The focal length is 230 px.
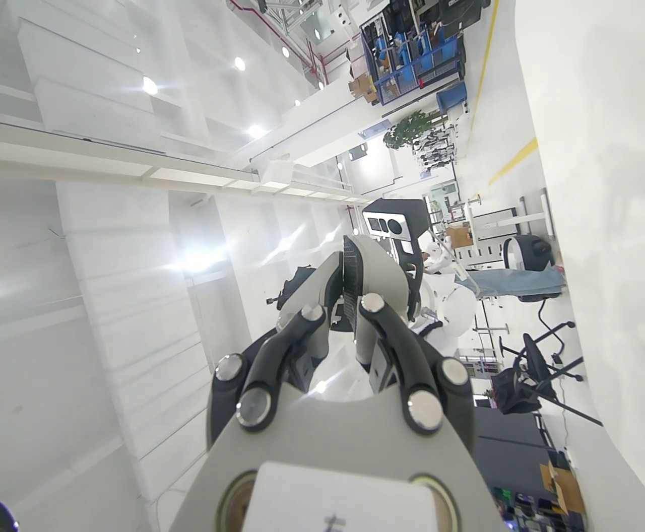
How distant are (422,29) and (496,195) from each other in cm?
274.9

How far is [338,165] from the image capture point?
294.85 inches

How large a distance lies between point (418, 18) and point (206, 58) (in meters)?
3.934

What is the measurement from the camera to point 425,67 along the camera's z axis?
13.710 ft

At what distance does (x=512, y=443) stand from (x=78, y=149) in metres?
7.701

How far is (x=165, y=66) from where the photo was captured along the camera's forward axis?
3.862 m

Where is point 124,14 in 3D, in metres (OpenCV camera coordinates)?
(-3.423, -3.673, 3.480)

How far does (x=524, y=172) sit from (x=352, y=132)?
3.671m

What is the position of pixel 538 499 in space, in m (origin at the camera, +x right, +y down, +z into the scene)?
(2.670, 3.413, 3.015)

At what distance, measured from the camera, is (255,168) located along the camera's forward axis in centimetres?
562.1

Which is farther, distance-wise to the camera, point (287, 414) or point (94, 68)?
point (94, 68)

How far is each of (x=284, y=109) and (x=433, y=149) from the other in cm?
405.5

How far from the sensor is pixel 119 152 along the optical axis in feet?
10.947

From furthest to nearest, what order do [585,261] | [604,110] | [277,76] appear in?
1. [277,76]
2. [585,261]
3. [604,110]

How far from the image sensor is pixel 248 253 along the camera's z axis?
16.403ft

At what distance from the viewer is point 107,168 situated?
3422 millimetres

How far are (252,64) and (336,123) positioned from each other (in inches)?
92.44

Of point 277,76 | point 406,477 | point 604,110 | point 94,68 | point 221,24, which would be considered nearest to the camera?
point 406,477

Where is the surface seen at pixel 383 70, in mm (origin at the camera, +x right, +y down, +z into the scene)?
(826, -3544, 4449)

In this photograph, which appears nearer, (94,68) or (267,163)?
(94,68)

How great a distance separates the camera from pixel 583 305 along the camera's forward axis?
0.282 meters

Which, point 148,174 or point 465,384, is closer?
point 465,384

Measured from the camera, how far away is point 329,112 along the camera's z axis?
510.7 centimetres
